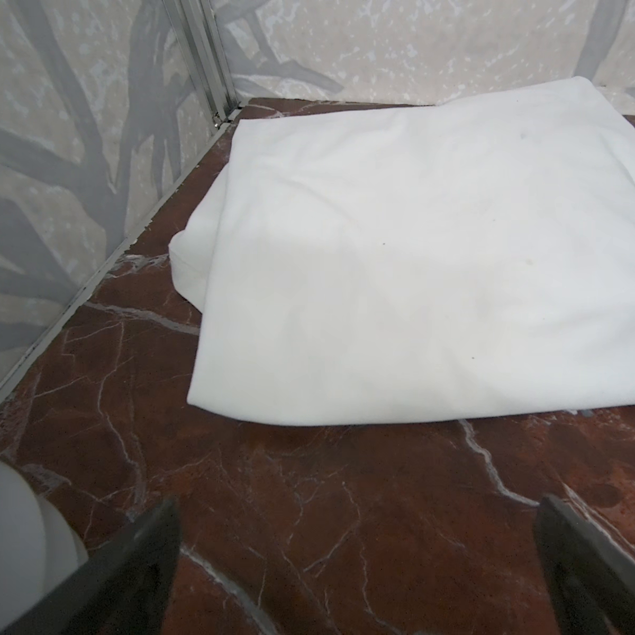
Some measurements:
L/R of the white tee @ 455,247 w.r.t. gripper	right
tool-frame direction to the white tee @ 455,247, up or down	up
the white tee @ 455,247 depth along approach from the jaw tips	0.134 meters
